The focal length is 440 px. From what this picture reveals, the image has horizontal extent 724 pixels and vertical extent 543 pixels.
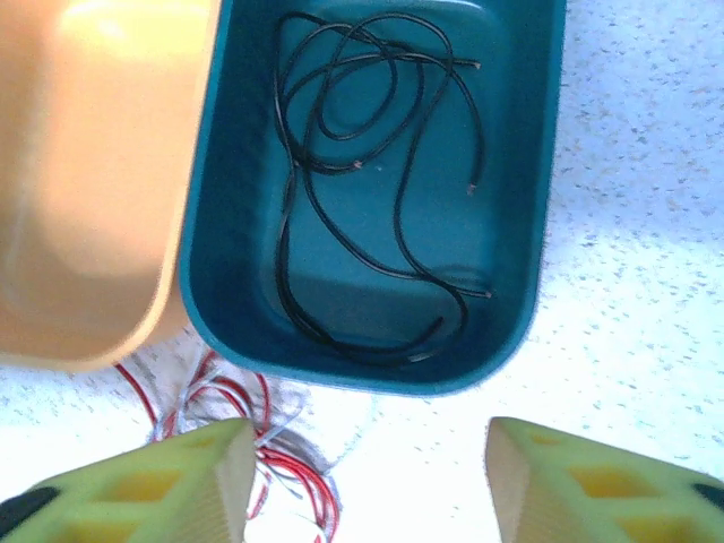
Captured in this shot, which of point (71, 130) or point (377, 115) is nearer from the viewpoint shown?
point (377, 115)

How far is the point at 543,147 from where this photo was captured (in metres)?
0.195

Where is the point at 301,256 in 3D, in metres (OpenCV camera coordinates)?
(-0.037, -0.012, 0.267)

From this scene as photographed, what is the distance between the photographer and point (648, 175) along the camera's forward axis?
0.253m

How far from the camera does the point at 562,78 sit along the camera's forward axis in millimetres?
264

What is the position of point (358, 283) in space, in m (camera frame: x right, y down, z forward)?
(-0.003, 0.004, 0.262)

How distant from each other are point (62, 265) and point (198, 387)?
0.120 meters

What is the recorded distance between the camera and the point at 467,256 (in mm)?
255

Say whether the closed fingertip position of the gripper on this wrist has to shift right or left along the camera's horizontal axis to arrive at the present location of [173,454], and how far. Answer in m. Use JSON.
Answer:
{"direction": "left", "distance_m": 0.033}

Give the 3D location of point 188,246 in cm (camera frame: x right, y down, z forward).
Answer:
(-8.2, -1.4, 20.7)

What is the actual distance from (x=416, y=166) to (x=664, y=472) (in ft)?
0.721

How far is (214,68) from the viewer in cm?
21.5

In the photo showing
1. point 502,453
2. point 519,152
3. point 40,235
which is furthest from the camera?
point 40,235

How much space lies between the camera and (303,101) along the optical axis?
27.5 cm

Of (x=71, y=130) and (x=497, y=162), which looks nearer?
(x=497, y=162)

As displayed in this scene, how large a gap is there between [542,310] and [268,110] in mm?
201

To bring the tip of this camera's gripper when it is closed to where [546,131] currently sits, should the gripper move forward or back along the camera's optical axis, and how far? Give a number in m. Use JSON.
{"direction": "forward", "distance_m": 0.103}

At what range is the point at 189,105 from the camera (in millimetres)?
282

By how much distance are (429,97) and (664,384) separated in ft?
0.691

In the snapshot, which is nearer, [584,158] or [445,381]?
[445,381]

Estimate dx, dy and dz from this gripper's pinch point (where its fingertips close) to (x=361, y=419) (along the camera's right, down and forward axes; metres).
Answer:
(-0.003, 0.048, 0.163)

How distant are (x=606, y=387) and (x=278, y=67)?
10.54 inches

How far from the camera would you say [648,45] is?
0.854ft

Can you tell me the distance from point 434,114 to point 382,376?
0.159 metres

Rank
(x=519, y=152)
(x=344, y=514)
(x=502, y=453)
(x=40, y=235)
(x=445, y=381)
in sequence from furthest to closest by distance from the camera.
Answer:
(x=40, y=235) → (x=344, y=514) → (x=519, y=152) → (x=445, y=381) → (x=502, y=453)

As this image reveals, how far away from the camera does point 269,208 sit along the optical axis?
269 millimetres

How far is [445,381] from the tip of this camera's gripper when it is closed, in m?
0.104
